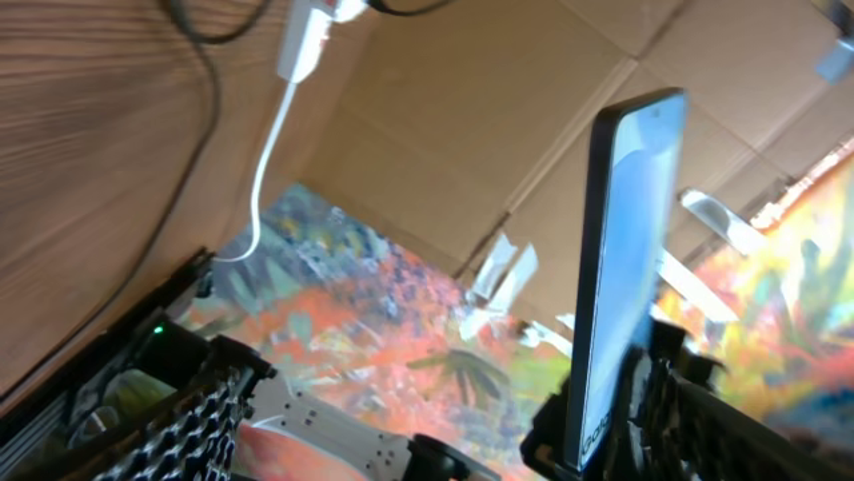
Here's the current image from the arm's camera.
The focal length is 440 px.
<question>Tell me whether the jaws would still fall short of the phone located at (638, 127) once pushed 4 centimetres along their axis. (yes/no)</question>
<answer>Yes.</answer>
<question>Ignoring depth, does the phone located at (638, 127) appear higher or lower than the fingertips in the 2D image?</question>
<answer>Higher.</answer>
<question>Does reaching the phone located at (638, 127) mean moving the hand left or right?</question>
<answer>Right.</answer>
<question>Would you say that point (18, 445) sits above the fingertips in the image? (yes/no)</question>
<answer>No.</answer>
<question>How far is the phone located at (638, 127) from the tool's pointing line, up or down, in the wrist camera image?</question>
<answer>4.1 centimetres up.</answer>
